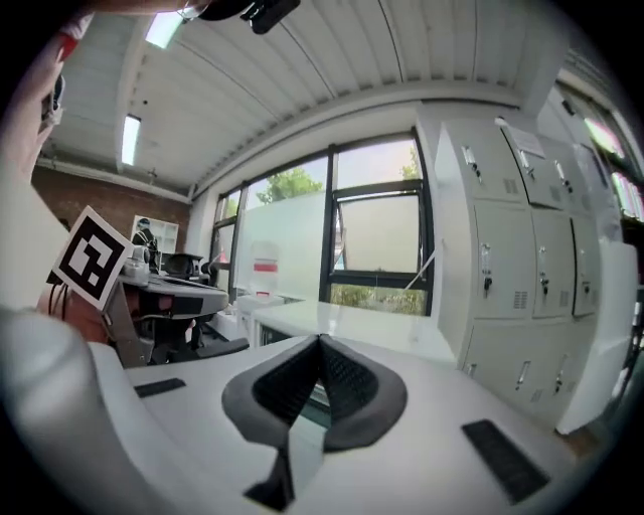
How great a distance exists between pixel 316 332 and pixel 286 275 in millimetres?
1588

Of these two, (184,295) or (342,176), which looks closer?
(184,295)

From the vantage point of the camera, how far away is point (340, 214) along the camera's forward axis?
157.2 centimetres

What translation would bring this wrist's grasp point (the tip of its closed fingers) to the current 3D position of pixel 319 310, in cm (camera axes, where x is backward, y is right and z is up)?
(-32.1, 0.1, -9.3)

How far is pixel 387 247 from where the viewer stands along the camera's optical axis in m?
1.34

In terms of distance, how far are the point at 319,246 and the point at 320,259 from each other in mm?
129

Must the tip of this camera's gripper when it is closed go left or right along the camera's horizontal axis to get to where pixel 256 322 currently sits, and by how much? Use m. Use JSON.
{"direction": "left", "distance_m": 0.153}

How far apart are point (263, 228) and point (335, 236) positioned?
1.13 m

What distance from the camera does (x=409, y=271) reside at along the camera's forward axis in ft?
4.09

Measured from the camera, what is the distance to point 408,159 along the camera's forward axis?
1215 mm

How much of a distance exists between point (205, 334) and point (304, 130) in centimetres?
306.9

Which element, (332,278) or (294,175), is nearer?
(332,278)

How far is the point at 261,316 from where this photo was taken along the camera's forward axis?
33.2cm

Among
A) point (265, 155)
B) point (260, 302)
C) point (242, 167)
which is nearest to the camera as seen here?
point (260, 302)

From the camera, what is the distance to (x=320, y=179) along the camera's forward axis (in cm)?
167.4

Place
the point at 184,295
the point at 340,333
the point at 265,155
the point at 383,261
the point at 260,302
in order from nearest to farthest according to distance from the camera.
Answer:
the point at 184,295, the point at 340,333, the point at 260,302, the point at 383,261, the point at 265,155

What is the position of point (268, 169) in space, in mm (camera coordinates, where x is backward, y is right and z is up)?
(-2068, -824, 1409)

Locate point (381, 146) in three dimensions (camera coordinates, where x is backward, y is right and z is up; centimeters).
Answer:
(-134.7, 65.4, 123.5)

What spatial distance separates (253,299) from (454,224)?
138.1 cm

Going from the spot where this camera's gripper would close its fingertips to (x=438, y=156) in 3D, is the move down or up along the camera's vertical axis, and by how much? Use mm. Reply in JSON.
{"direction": "up", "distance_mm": 683}

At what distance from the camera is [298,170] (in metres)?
1.86

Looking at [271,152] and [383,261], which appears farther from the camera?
[271,152]

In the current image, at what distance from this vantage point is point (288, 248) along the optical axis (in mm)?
1802

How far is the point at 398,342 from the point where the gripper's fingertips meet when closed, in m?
0.20

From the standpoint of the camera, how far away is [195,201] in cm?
278.3

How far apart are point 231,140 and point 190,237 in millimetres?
2230

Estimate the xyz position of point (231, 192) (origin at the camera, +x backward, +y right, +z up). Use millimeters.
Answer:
(-2602, -1773, 1345)
